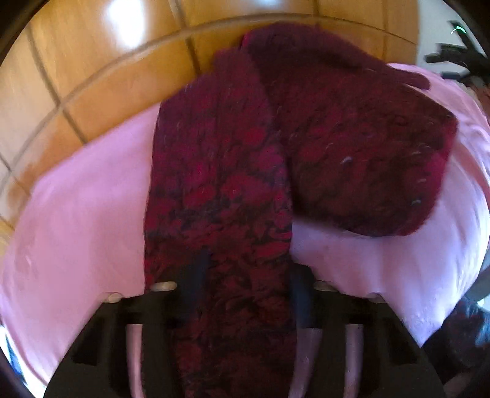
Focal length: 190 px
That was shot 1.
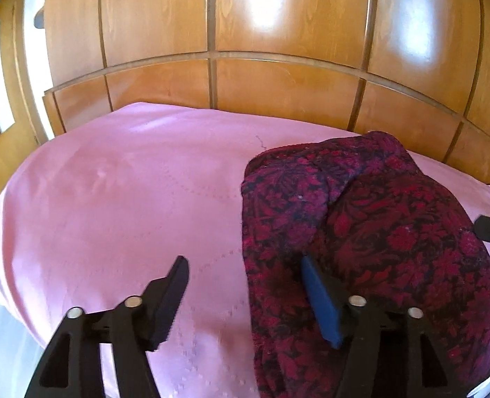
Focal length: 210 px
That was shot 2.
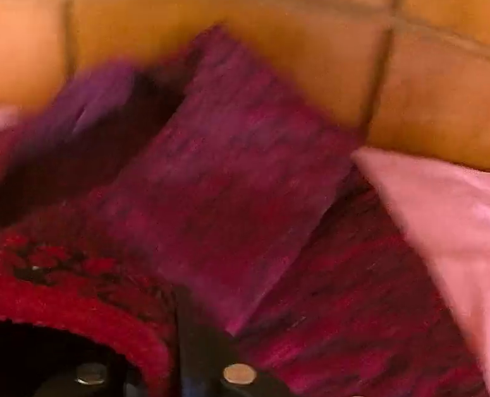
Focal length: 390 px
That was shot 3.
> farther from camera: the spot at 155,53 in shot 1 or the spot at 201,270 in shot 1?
the spot at 155,53 in shot 1
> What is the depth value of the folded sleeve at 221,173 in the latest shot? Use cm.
26.6 cm
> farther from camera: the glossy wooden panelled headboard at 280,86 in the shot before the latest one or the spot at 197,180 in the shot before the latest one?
the glossy wooden panelled headboard at 280,86 in the shot before the latest one
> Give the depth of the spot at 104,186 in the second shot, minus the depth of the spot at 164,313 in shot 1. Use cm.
21.7 cm
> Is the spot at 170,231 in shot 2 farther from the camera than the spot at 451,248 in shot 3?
no
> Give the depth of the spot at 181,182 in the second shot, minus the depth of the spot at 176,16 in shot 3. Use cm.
-13.3 cm
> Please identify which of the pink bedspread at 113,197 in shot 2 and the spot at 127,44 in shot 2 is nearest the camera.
the pink bedspread at 113,197 in shot 2
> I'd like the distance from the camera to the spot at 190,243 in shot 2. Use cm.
21.2 cm
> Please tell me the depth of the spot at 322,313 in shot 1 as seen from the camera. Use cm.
6.3 cm
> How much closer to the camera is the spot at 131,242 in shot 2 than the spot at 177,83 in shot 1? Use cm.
21.1 cm
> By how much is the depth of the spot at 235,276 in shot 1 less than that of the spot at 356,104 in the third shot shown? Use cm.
38.5 cm
